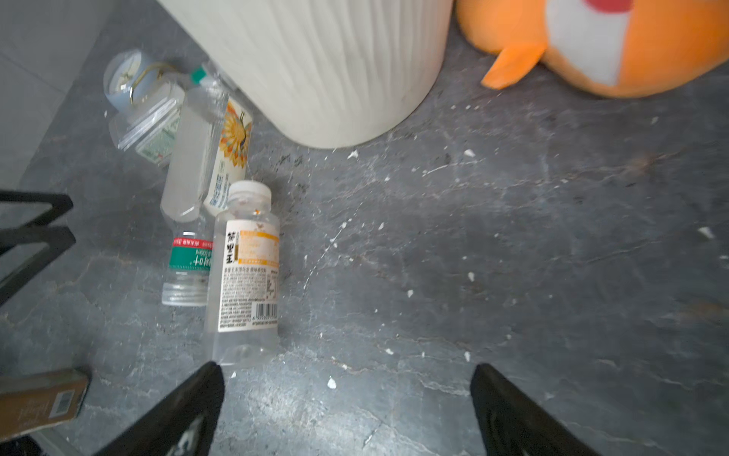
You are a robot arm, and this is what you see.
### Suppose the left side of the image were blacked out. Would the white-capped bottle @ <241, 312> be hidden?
yes

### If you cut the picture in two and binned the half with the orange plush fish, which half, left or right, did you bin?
right

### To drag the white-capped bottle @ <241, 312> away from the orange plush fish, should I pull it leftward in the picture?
yes

